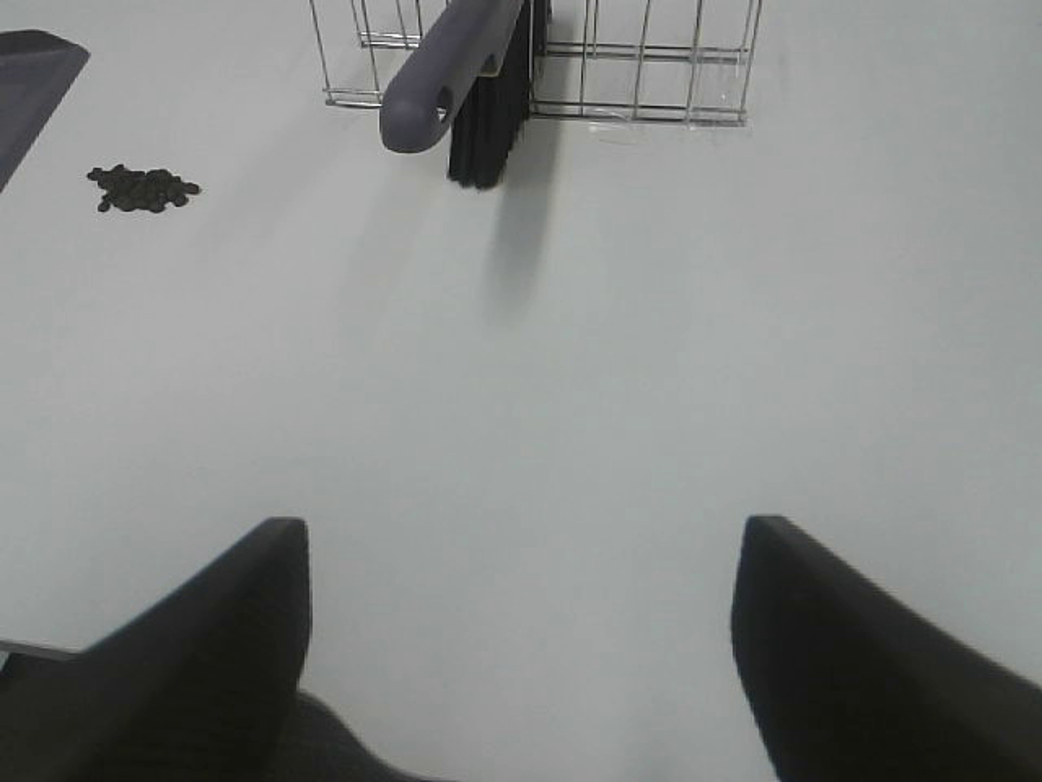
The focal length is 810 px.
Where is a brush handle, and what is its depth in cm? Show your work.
Position in the image: (464, 44)
Endpoints: (419, 47), (469, 86)
Span in the image = sqrt((469 - 419)^2 + (86 - 47)^2) = 63 px
Real span: about 2.9 cm
Distance = focal length * real span / span in the image = 810 * 2.9 / 63 = 37.3 cm
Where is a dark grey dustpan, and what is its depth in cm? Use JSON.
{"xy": [41, 64], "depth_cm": 63.6}
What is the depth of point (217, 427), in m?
0.420
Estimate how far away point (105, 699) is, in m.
0.072
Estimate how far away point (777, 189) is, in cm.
52.7
